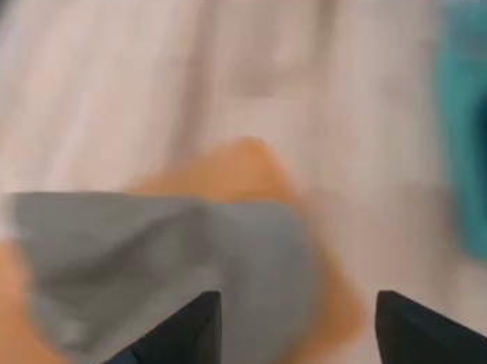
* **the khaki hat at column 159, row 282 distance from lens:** 280 mm
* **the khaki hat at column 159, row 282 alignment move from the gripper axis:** left: 73 mm, down: 67 mm
